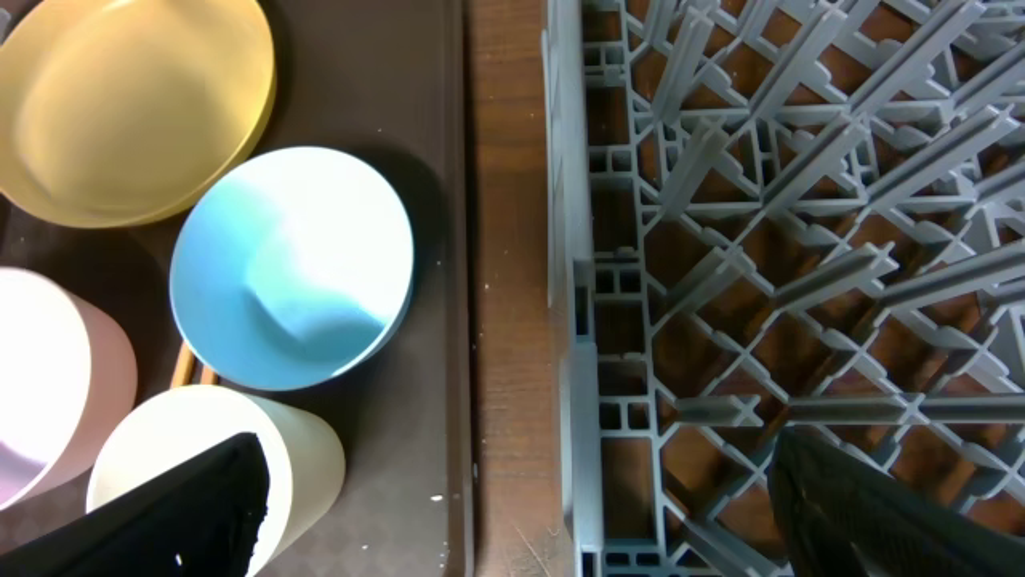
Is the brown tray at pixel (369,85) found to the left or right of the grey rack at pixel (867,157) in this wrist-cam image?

left

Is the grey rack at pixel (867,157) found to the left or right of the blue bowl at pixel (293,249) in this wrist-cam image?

right

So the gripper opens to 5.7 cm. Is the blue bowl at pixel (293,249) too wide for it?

yes

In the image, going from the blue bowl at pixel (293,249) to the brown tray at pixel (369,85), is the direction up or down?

up

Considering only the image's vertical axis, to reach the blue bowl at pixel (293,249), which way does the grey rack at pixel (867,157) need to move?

down

